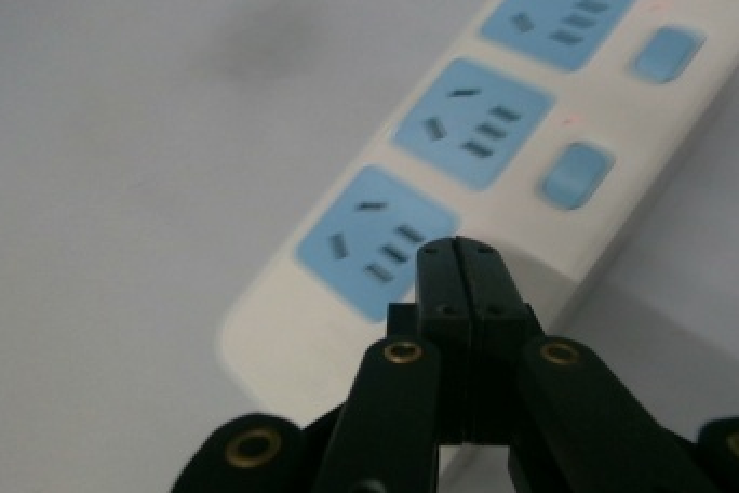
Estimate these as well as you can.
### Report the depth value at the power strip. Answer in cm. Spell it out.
Twelve centimetres.

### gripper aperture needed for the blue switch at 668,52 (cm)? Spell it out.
One centimetre.

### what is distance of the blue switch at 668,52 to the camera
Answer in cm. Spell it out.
Twelve centimetres.

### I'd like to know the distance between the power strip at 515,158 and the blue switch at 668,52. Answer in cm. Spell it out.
Five centimetres.

